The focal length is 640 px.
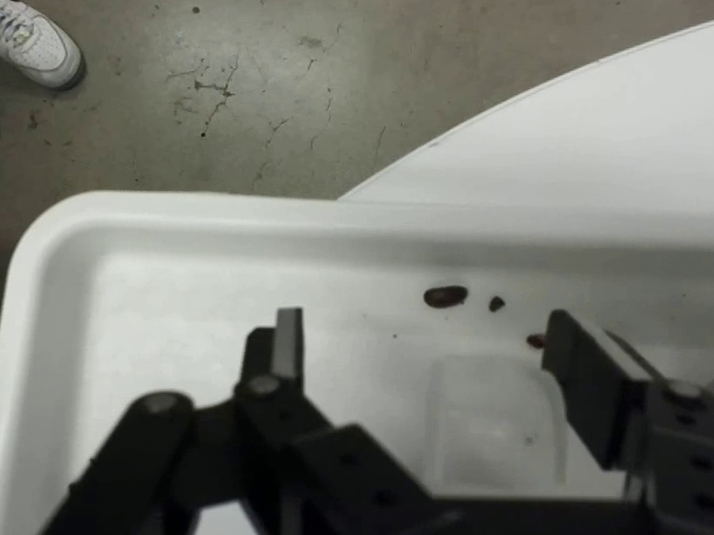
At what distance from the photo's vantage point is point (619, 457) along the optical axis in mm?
139

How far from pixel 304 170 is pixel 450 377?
86.9 cm

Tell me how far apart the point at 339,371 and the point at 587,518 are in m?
0.134

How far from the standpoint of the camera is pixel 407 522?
8.2 cm

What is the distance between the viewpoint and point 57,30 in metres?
1.068

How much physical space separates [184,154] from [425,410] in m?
0.944

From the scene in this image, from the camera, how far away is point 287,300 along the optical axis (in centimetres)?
22.9

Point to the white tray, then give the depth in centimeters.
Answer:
(158, 325), 22.8 centimeters

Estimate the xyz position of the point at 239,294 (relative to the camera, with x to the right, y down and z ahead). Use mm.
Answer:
(-43, 10, 230)

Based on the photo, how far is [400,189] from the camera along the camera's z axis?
0.244m

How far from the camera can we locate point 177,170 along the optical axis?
106.8 centimetres

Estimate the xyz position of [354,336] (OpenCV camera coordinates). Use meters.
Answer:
(-0.001, 0.025, 0.226)

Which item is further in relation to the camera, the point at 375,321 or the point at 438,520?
the point at 375,321

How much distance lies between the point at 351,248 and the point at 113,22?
1.096 metres

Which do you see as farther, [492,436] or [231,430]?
[492,436]

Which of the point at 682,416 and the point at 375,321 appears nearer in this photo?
the point at 682,416

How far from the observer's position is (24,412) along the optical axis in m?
0.199

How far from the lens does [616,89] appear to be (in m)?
0.252

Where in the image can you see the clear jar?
(497, 420)
